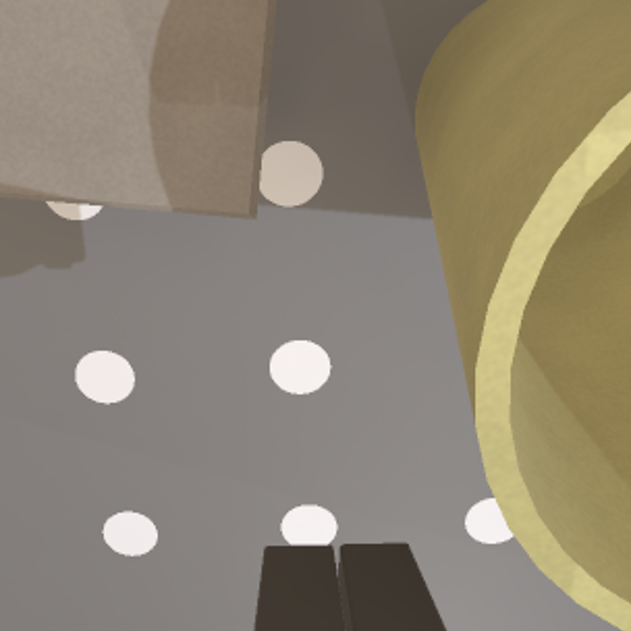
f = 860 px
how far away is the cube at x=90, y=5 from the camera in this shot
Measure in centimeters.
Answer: about 11.5cm
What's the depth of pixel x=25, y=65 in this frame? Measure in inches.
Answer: about 4.6in
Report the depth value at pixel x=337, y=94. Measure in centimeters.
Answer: about 17.3cm
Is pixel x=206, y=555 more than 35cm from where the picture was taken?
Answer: no
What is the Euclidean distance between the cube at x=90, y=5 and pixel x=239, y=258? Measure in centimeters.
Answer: about 7.8cm
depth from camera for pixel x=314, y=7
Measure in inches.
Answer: about 6.5in
